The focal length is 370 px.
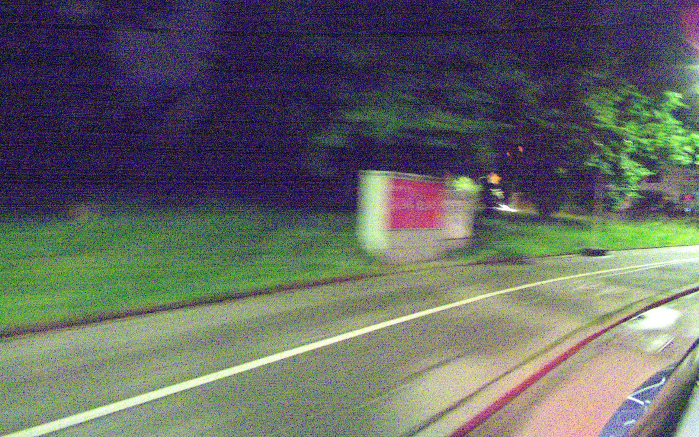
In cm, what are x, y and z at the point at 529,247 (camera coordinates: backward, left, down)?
(-1068, -515, 79)

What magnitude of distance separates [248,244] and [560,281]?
5929mm

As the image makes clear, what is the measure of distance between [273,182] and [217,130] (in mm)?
4387

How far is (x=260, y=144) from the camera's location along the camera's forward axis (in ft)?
54.4

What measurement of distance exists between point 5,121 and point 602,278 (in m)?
19.4

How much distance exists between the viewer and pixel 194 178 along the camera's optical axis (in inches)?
567

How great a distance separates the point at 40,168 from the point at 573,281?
1666 centimetres

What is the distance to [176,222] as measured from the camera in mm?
6288

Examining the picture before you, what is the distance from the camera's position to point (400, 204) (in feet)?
26.2

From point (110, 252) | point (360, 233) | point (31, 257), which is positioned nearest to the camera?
point (31, 257)

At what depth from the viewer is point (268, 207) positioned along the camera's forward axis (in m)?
11.5

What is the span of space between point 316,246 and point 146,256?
302 centimetres

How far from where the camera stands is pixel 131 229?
19.6ft

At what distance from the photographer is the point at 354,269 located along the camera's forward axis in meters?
6.71

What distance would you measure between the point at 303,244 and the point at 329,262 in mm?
637

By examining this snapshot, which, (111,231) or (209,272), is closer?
(209,272)

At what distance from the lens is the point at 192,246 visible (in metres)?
5.93

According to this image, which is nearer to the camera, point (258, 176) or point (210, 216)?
point (210, 216)

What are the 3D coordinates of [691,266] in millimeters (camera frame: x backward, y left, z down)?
(-9896, -8982, 1220)

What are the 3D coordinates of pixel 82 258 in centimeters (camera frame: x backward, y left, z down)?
(-482, 354, 50)

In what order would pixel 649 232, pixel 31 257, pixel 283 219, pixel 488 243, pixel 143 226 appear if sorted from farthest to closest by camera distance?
pixel 649 232 > pixel 488 243 > pixel 283 219 > pixel 143 226 > pixel 31 257

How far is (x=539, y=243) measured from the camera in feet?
38.3

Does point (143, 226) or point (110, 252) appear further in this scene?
point (143, 226)
